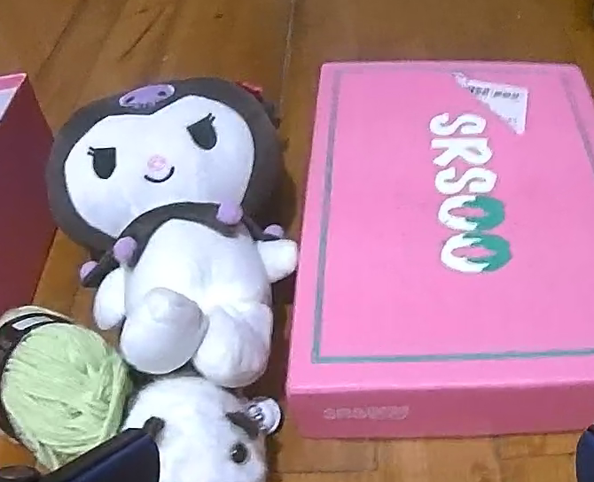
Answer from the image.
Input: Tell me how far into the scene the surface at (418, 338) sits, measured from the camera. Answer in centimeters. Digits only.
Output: 31.8
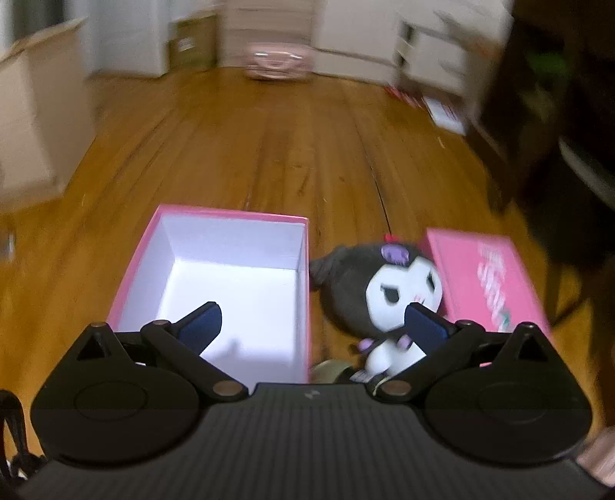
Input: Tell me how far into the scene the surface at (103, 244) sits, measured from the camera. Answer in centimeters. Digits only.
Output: 41.0
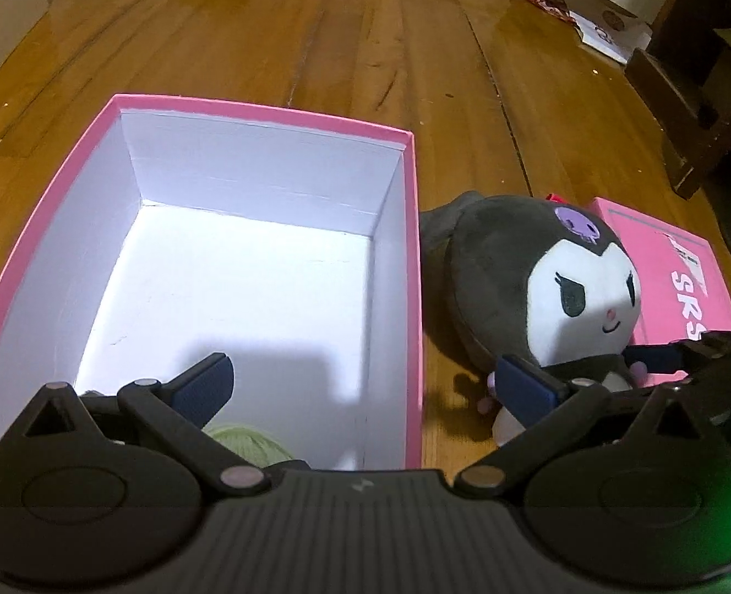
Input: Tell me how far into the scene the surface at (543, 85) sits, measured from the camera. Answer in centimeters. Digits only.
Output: 55.0
